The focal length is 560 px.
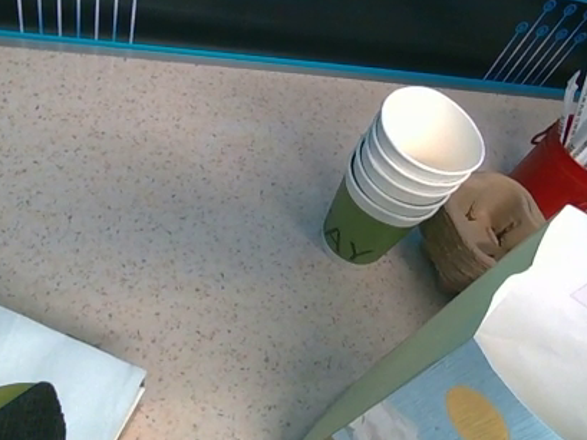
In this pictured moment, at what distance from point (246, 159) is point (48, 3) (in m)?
0.259

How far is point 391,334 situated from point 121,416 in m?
0.256

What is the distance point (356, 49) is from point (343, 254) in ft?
1.062

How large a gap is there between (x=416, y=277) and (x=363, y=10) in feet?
1.086

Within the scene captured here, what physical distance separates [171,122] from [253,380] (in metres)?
0.276

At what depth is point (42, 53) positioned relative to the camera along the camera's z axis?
1.892 feet

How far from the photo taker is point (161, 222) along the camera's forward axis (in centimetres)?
50.9

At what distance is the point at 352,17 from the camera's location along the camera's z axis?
67.2cm

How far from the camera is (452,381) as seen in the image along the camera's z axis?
0.224 m

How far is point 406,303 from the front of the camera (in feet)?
1.771

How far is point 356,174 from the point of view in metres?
0.452

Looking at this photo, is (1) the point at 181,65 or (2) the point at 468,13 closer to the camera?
(1) the point at 181,65

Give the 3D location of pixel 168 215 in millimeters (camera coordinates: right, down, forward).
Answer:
(-113, -4, 515)

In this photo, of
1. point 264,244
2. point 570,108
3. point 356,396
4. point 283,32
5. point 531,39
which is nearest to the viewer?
point 356,396

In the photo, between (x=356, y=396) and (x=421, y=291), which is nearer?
(x=356, y=396)

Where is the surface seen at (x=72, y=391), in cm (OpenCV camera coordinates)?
(-13.6, 10.6, 35.2)

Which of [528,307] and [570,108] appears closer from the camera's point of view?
[528,307]

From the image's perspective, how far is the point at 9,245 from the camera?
17.96 inches

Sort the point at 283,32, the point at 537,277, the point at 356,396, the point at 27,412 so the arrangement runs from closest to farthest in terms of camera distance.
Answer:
the point at 27,412 → the point at 537,277 → the point at 356,396 → the point at 283,32

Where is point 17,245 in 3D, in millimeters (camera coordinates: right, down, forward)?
(-221, 21, 458)

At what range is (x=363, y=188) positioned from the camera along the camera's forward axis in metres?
0.447

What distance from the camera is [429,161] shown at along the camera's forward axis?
462mm

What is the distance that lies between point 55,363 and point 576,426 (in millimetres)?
332
